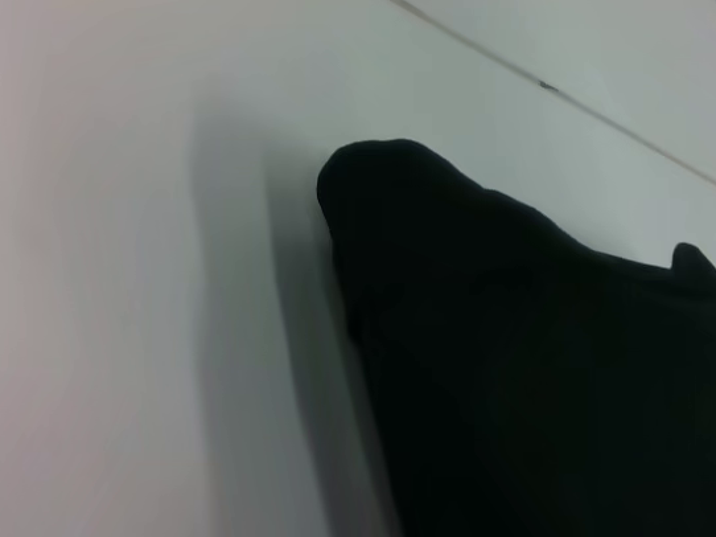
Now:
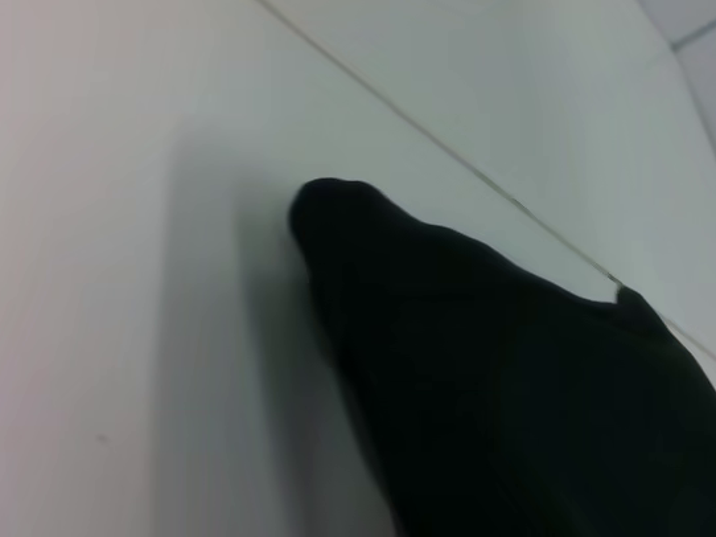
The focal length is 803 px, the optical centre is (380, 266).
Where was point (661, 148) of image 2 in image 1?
out of view
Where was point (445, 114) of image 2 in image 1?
out of view
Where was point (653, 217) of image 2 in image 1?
[606, 13]
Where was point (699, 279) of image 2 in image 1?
[666, 79]
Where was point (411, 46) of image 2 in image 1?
out of view
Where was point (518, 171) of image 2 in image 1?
out of view
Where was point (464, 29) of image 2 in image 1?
out of view
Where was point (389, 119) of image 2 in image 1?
out of view
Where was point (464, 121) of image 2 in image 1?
out of view
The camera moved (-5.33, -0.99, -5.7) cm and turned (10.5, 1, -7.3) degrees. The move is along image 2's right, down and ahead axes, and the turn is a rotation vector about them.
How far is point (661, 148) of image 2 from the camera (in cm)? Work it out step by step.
Same point in image 1: out of view, so can't triangulate
Estimated depth ~ 72.9 cm
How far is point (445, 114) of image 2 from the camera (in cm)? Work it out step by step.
Same point in image 1: out of view, so can't triangulate
Estimated depth ~ 38.6 cm
